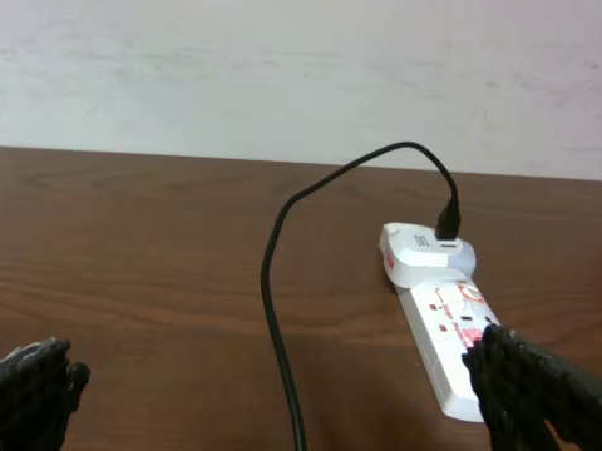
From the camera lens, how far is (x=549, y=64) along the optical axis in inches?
22.26

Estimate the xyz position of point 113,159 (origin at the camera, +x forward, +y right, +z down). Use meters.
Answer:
(0.568, -0.274, -0.096)

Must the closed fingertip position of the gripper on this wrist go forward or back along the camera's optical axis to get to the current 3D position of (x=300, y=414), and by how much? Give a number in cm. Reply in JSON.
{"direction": "forward", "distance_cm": 17.0}

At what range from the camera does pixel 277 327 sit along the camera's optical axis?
0.327 metres

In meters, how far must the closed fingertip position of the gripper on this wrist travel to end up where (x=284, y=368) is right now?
0.210

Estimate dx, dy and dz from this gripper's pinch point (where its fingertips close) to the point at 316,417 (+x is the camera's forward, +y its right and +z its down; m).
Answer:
(0.169, 0.020, 0.089)

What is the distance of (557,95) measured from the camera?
1.929ft

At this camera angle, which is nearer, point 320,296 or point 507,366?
point 507,366

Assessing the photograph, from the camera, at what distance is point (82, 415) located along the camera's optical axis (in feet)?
0.801

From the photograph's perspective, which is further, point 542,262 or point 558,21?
point 558,21

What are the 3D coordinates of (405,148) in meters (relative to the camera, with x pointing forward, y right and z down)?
(0.622, 0.154, -0.115)

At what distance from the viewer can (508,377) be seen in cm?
8.5

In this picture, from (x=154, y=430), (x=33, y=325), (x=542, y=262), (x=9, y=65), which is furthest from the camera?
(x=9, y=65)

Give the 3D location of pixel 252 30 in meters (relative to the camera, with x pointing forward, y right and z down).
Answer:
(0.520, -0.063, -0.252)

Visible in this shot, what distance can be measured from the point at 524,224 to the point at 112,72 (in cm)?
56.6

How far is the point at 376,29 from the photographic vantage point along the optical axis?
1.738 ft

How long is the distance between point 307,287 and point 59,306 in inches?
8.42

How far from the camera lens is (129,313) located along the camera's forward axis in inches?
12.65

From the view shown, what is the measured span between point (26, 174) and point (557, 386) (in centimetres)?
60.6

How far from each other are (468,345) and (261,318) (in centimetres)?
15.4

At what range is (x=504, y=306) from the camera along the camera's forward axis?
378mm

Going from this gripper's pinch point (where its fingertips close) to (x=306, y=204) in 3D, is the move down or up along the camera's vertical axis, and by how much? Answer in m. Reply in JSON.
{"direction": "up", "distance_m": 0.060}

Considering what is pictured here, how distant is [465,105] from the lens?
1.929 ft

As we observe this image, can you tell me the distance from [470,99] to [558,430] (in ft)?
1.917

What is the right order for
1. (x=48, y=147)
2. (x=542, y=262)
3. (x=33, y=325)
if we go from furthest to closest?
1. (x=48, y=147)
2. (x=542, y=262)
3. (x=33, y=325)

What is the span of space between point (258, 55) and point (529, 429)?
21.01 inches

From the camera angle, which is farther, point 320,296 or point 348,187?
point 348,187
